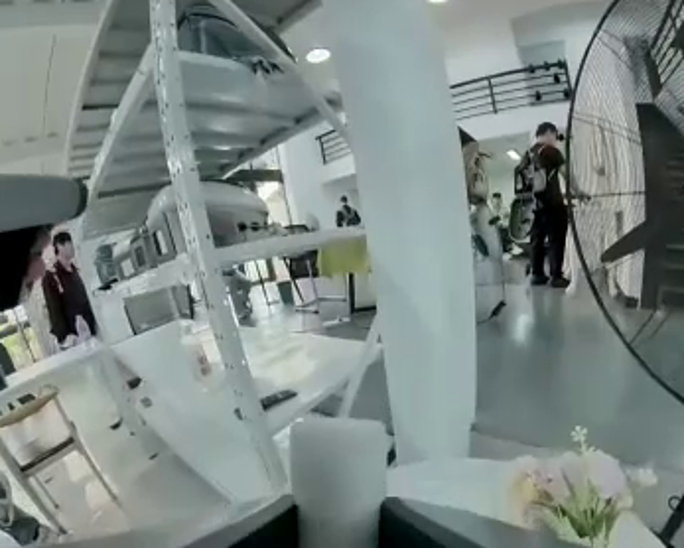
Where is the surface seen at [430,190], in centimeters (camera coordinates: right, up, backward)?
(21.3, 21.0, -73.1)

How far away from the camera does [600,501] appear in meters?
0.185

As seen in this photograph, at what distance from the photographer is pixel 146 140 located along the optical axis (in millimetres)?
830

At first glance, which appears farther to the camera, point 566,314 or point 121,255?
point 566,314

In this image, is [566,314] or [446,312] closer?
[446,312]

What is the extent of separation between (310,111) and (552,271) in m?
2.652

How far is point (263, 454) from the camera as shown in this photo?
0.545 metres

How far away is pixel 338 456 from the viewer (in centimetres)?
7.4

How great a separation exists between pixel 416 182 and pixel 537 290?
2.484 m

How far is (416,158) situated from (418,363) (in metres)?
0.531

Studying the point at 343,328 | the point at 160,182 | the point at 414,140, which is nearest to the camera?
the point at 414,140

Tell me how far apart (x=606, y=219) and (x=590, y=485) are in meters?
2.818

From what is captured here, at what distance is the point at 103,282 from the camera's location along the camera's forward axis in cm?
154.9

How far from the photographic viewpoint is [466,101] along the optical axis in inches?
206.51

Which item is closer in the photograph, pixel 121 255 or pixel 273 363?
pixel 273 363

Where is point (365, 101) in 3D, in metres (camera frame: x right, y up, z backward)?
(0.055, 0.430, -0.729)

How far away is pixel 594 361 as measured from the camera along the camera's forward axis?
122.4cm

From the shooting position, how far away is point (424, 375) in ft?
2.553

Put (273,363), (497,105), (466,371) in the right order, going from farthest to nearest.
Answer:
(497,105) > (273,363) > (466,371)

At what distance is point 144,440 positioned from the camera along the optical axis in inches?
67.16

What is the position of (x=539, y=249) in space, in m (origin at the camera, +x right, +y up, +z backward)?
(1.906, 0.326, -2.662)

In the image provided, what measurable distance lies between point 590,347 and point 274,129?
74.58 inches

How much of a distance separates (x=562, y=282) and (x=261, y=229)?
272.0 centimetres
